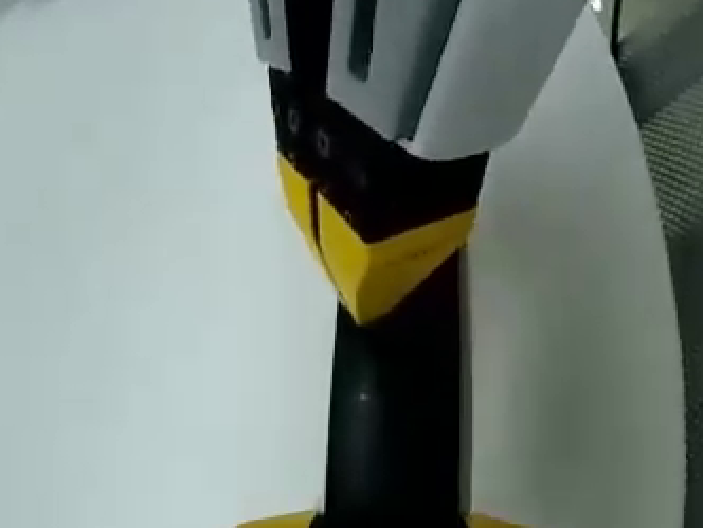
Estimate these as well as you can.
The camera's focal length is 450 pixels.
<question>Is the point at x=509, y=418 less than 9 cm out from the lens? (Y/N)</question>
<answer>N</answer>
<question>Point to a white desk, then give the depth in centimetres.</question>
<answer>x=34, y=323, 15.7 cm</answer>
